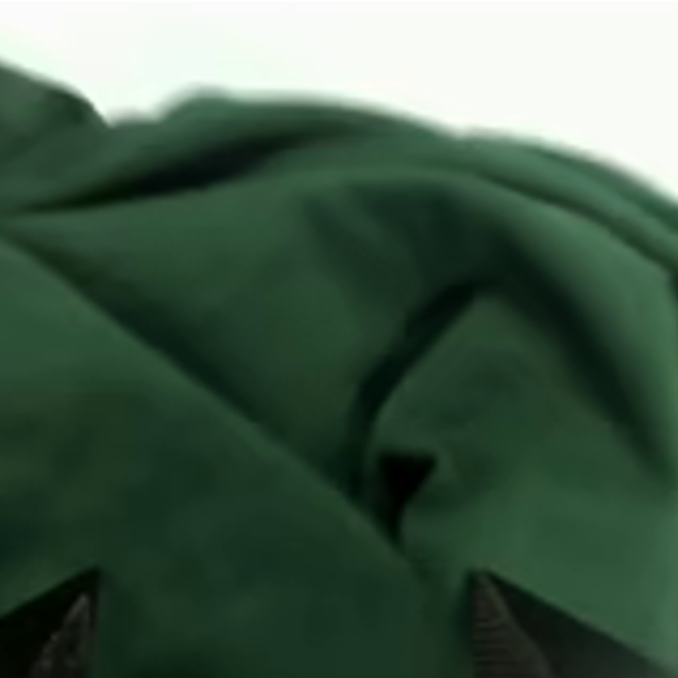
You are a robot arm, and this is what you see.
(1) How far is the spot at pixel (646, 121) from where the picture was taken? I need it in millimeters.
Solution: Roughly 283 mm.
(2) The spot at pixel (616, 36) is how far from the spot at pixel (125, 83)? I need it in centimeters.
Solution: Roughly 13.7 cm.
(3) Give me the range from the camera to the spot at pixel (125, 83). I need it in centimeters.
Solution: Roughly 26.9 cm.
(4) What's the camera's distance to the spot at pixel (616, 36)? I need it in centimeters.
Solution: Roughly 28.7 cm.
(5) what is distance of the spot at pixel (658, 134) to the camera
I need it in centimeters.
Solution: Roughly 28.3 cm.
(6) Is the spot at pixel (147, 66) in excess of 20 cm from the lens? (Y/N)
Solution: Y.
